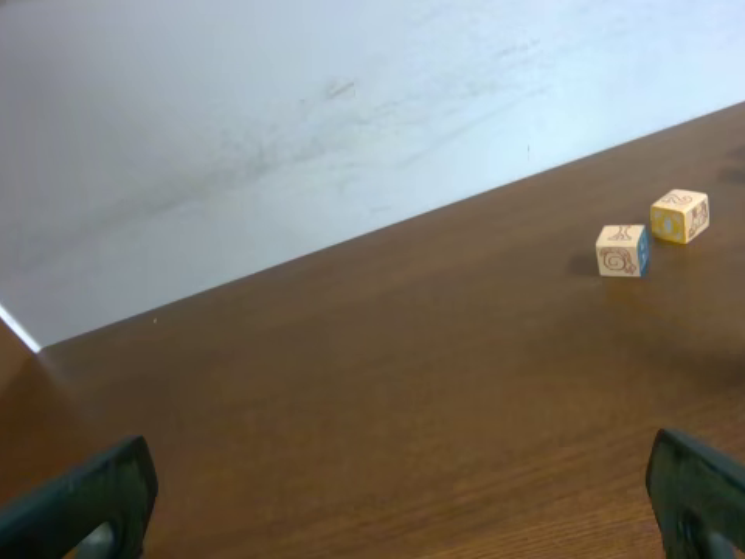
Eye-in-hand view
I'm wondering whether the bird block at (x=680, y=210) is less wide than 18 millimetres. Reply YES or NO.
NO
